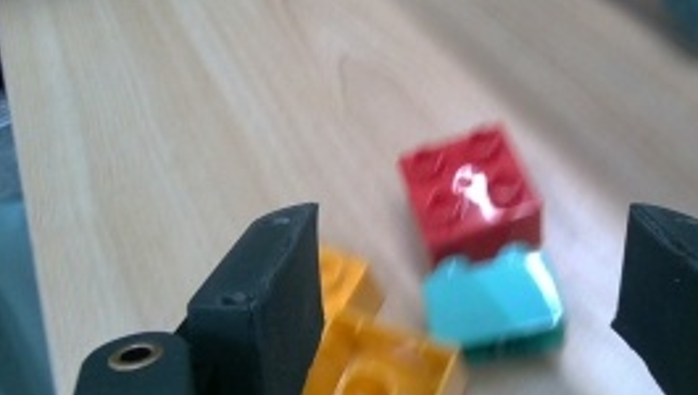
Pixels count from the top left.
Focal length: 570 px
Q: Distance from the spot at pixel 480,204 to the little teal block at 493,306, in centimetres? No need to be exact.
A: 3 cm.
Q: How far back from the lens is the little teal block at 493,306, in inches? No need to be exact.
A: 5 in.
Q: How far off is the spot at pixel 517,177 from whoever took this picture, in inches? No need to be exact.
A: 6 in.
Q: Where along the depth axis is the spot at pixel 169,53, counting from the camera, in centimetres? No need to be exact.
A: 26 cm.
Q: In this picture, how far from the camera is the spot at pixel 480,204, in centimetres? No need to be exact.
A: 14 cm.
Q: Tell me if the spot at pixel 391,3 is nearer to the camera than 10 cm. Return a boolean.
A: False
